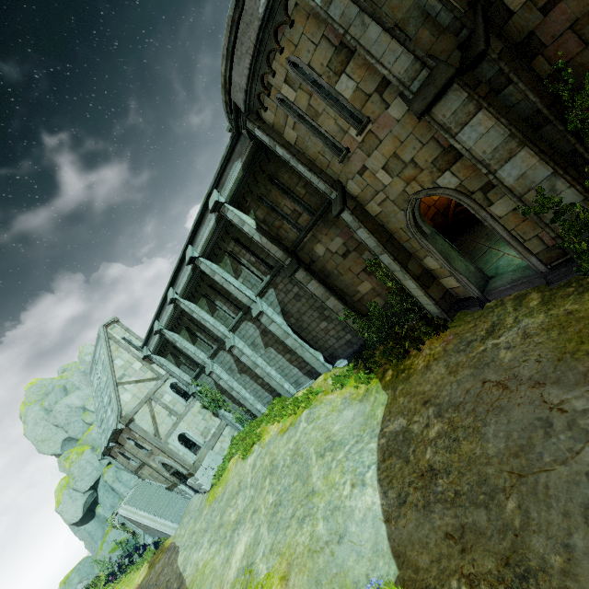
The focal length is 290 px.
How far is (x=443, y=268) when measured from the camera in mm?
9383

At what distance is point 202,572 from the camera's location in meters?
12.7

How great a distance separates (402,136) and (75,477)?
124ft

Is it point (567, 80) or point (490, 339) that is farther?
point (490, 339)

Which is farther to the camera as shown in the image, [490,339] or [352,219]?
[352,219]

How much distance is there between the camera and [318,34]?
6918 millimetres

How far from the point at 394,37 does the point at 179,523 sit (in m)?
28.0

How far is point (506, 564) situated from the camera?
4.41m

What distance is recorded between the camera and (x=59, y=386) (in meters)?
33.2

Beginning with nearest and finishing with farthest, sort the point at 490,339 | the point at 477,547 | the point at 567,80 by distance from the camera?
the point at 477,547
the point at 567,80
the point at 490,339

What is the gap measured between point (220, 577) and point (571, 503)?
12354mm

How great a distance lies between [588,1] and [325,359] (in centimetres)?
1405

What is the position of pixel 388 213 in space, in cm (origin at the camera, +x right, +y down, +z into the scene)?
(295, -252, 920)

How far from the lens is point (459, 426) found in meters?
6.82

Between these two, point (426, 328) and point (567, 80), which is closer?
point (567, 80)

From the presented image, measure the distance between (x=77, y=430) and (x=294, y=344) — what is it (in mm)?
30092

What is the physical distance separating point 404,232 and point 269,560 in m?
10.7

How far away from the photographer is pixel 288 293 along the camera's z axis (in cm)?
1482

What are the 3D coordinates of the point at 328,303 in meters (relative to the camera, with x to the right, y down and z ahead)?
(1.54, 0.40, 13.51)

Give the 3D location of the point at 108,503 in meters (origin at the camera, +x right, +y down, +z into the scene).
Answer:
(-18.24, 20.49, 28.83)

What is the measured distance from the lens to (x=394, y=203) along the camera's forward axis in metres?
8.74

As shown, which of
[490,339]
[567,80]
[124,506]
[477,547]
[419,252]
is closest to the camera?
[477,547]

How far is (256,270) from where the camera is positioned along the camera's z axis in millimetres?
14961
